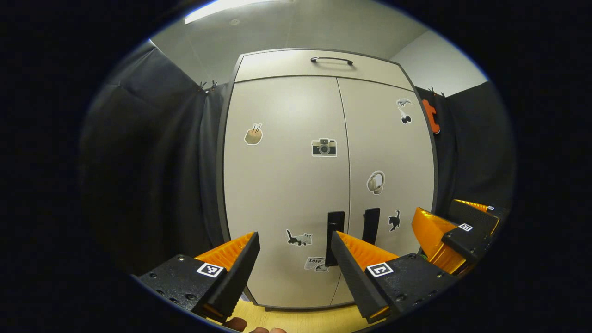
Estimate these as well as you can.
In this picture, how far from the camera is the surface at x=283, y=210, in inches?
About 10.4 in

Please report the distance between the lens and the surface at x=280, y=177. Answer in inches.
About 10.5 in

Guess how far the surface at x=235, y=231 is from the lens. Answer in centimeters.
About 26.5 cm

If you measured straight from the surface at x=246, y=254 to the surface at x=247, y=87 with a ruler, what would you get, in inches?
About 13.8 in

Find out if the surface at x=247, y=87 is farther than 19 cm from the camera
Yes

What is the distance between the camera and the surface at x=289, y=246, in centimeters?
About 26.3 cm

